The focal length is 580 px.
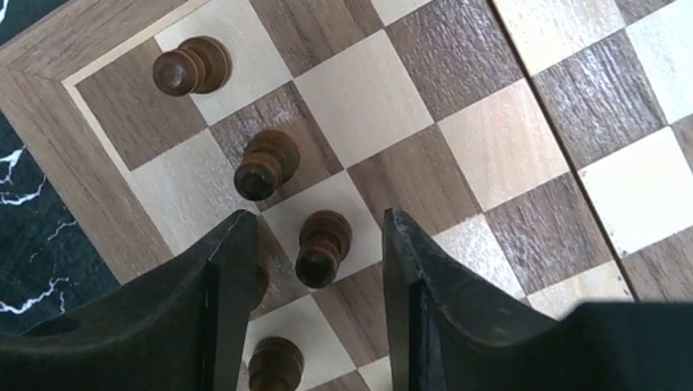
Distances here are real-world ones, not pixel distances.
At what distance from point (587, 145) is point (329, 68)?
76mm

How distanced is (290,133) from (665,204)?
0.362ft

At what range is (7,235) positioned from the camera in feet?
0.714

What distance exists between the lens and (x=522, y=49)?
6.08 inches

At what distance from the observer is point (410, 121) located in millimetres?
164

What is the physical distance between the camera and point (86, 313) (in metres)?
0.081

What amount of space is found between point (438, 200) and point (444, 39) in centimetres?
4.7

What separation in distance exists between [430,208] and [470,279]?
7.5cm

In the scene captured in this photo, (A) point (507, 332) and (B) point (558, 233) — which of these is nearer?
(A) point (507, 332)

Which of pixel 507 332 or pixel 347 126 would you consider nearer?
pixel 507 332

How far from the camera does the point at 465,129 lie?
6.42 inches

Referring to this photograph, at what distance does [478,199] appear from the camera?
0.556ft

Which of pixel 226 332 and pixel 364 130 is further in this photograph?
pixel 364 130

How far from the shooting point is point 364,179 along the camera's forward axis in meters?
0.171

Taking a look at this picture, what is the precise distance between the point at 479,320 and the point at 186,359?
43mm

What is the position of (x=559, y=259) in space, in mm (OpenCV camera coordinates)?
(63, 19, 173)

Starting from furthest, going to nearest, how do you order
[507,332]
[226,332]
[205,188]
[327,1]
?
[205,188]
[327,1]
[226,332]
[507,332]

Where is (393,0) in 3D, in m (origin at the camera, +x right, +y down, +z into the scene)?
(0.013, -0.053, 0.153)

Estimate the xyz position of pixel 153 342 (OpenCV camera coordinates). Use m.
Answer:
(-0.023, 0.018, 0.071)

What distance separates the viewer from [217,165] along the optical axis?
17.4 cm

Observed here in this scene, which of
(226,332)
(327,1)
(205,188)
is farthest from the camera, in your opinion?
(205,188)

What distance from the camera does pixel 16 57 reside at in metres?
0.169

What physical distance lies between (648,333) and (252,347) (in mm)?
172
